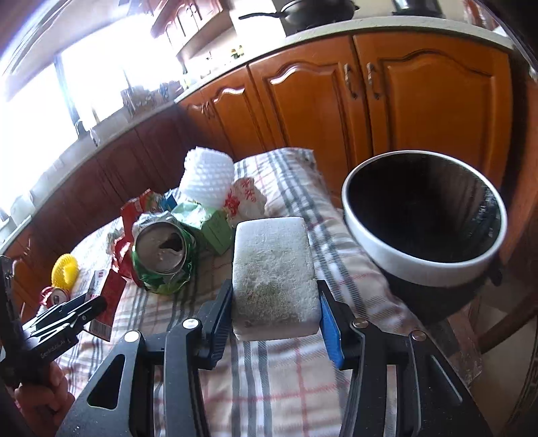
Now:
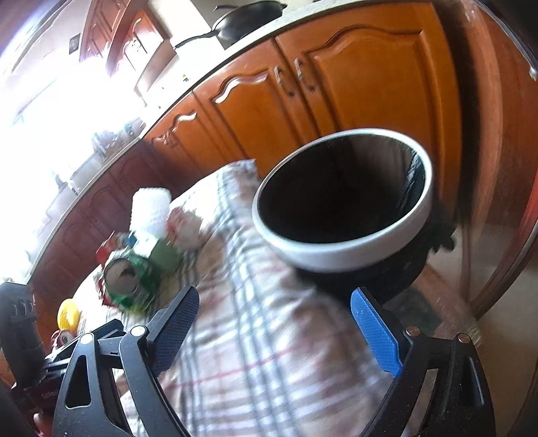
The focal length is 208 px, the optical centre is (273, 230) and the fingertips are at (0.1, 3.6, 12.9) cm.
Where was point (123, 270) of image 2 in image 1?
[165, 240]
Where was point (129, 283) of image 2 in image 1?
[171, 259]
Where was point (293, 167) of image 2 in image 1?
[372, 170]
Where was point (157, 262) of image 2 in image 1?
[206, 237]
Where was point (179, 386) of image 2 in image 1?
[230, 399]
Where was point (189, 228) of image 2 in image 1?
[256, 206]
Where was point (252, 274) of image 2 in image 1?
[347, 278]
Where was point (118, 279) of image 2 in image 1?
[156, 250]
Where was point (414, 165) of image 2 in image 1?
[486, 204]
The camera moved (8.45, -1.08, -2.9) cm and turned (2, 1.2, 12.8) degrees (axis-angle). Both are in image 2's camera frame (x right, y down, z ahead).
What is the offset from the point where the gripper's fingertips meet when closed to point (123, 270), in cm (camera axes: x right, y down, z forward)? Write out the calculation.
In image 1: (165, 240)
Lens distortion: too large to triangulate
Estimated depth ≈ 20.3 cm
Right of the camera ≈ -18.5 cm
Down from the camera ≈ 4.9 cm
Offset = (right, down, depth) - fingertips = (-18.5, 4.9, 20.3) - (0.1, 3.6, 12.9) = (-18.6, 1.3, 7.4) cm
Between the fingers? no
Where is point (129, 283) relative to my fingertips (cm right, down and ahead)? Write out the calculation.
In image 1: (171, 259)
Lens distortion: too large to triangulate
Estimated depth ≈ 19.9 cm
Right of the camera ≈ -17.3 cm
Down from the camera ≈ 6.3 cm
Offset = (right, down, depth) - fingertips = (-17.3, 6.3, 19.9) - (0.1, 3.6, 12.9) = (-17.4, 2.7, 7.0) cm
Between the fingers? no
